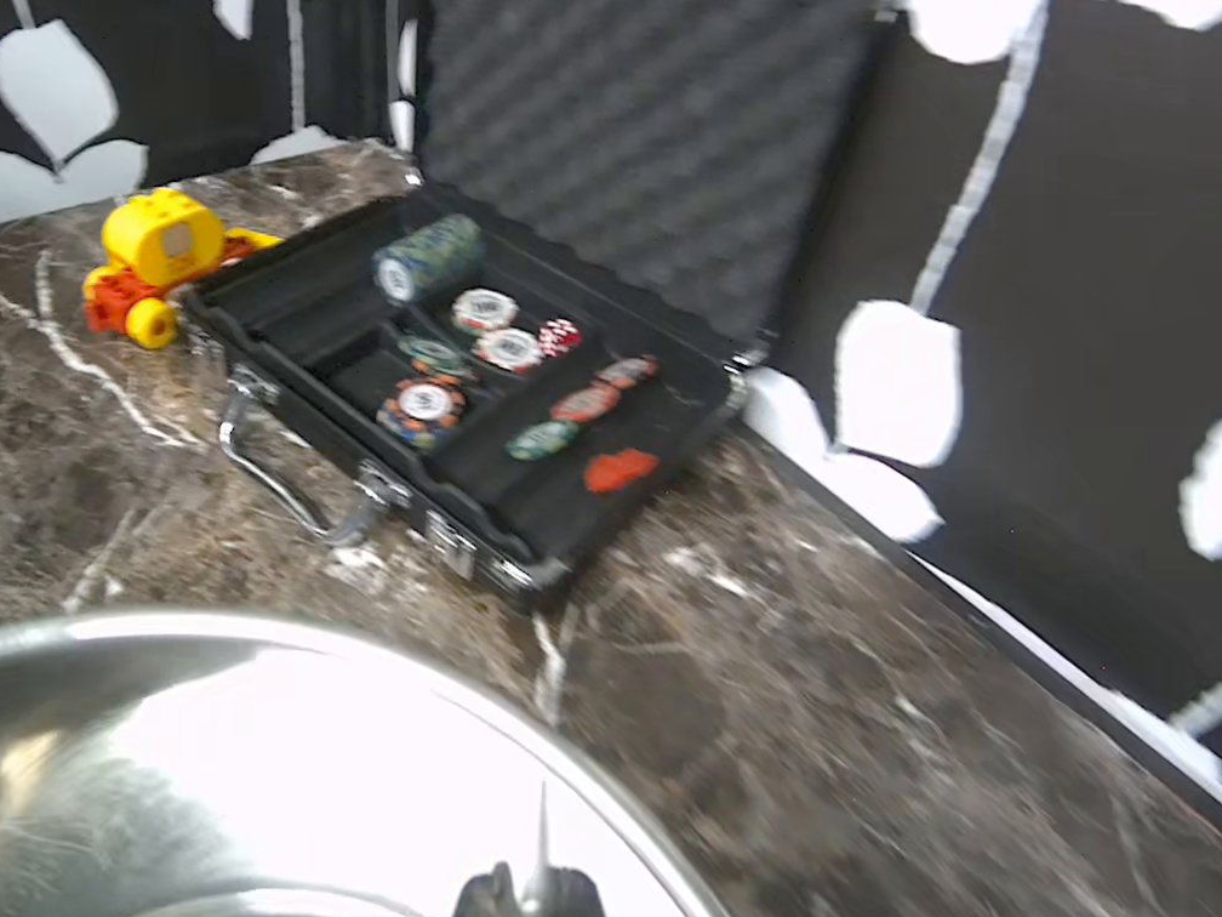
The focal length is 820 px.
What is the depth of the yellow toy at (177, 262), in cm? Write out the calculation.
True size ~ 8.8 cm
Edges: (139, 344), (204, 207)
Size in the image = sqrt((204 - 139)**2 + (344 - 207)**2) = 152 px
Distance = focal length * true size / size in the image = 820 * 8.8 / 152 = 47.5 cm
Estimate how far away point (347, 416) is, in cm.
42.5
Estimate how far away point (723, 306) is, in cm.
49.0
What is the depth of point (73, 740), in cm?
19.5
